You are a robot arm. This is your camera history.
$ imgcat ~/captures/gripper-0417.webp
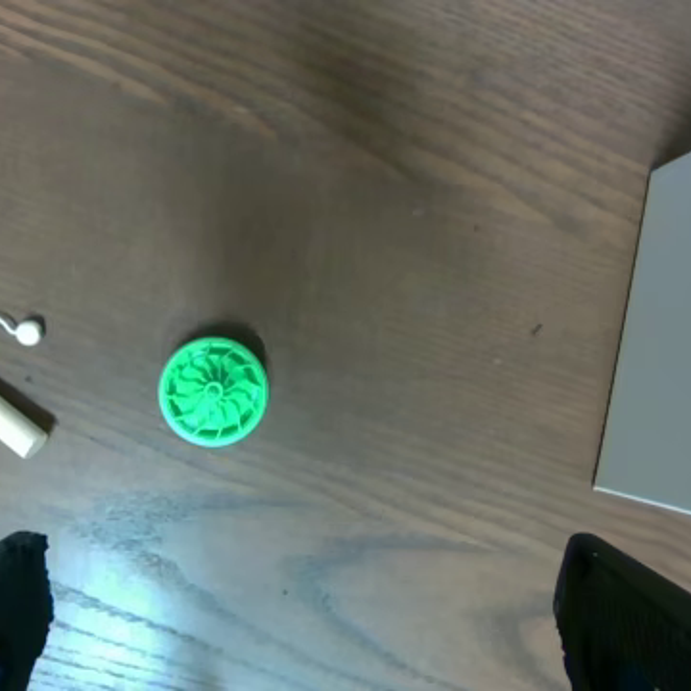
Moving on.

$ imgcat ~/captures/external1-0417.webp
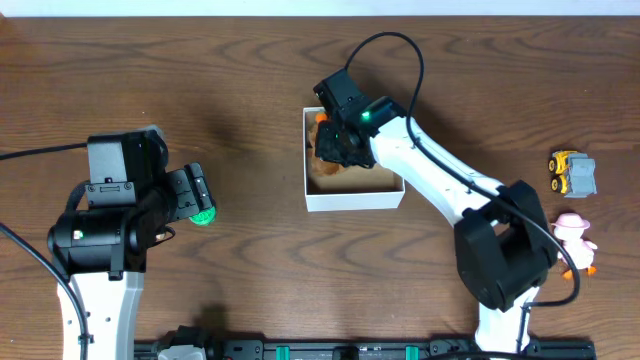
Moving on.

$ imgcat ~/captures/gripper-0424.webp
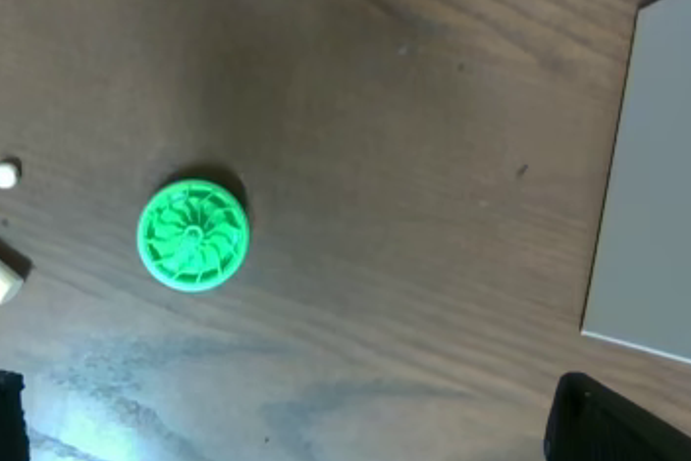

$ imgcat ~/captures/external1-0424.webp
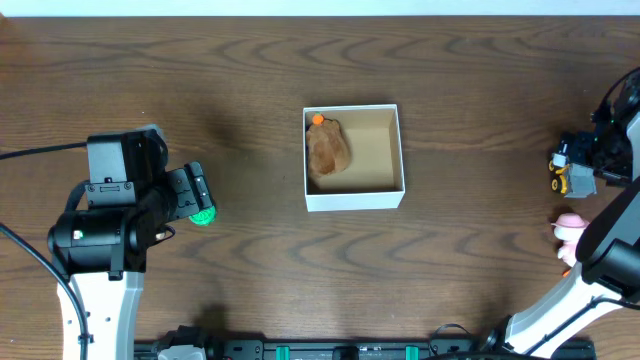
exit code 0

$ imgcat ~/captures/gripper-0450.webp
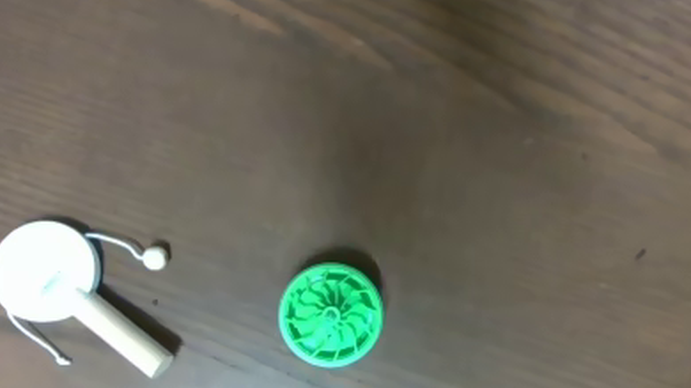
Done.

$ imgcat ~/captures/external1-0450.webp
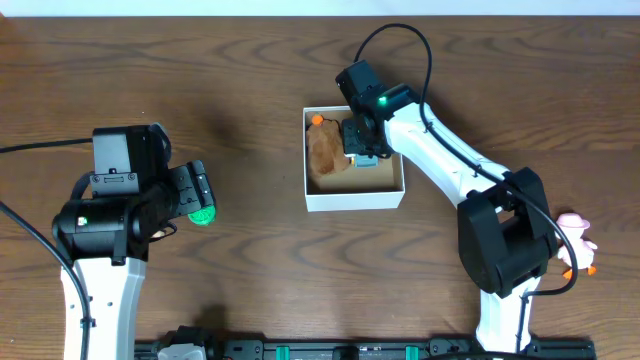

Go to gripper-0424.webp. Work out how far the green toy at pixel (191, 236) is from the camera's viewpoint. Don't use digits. Thirty centimetres
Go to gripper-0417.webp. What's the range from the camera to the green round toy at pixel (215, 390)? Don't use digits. Thirty centimetres
